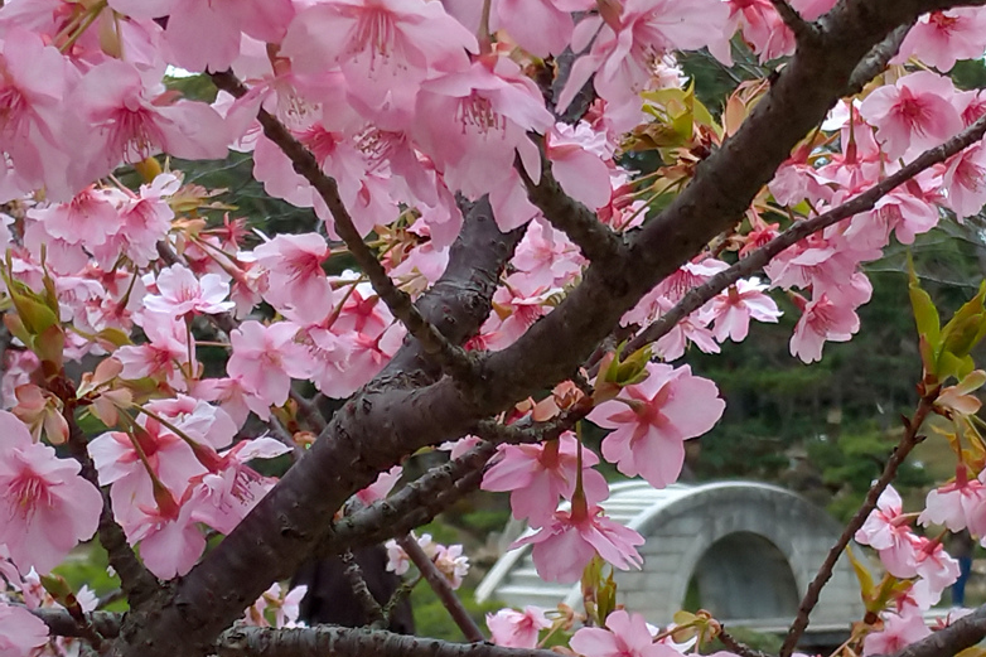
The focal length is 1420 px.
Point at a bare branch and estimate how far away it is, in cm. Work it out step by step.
Location: (356, 237)
Edge pixels: (226, 72), (459, 373)
Span in the image = sqrt((459 - 226)**2 + (373 - 72)**2) = 381 px
Real span ~ 18.9 cm
Depth = focal length * real span / span in the image = 1420 * 18.9 / 381 = 70.4 cm
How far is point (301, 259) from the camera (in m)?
1.044
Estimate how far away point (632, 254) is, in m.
0.738
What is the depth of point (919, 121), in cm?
101.8
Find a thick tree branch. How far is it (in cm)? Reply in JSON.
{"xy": [856, 201], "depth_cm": 90.4}
